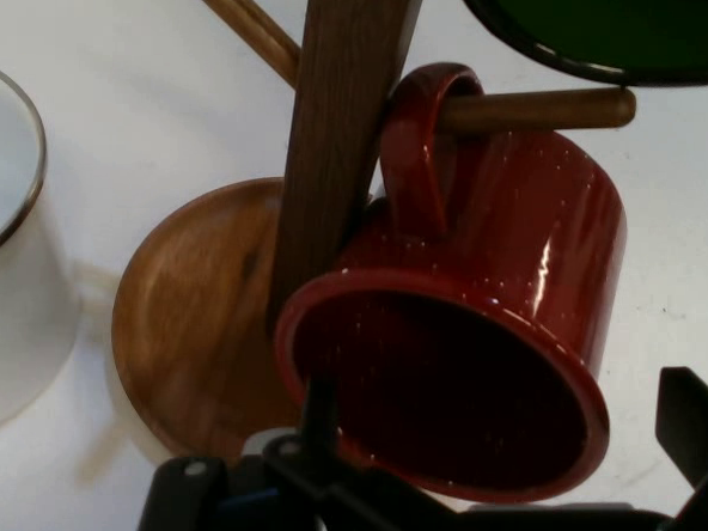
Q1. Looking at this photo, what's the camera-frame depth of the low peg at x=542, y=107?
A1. 17.3 cm

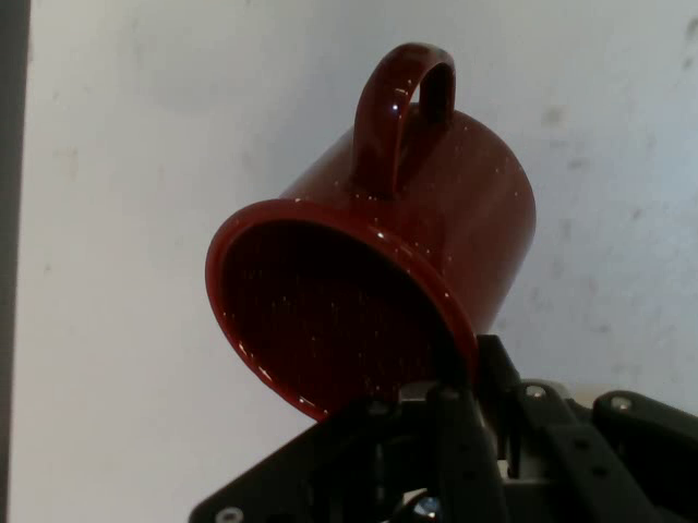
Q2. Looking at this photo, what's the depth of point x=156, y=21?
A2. 40.4 cm

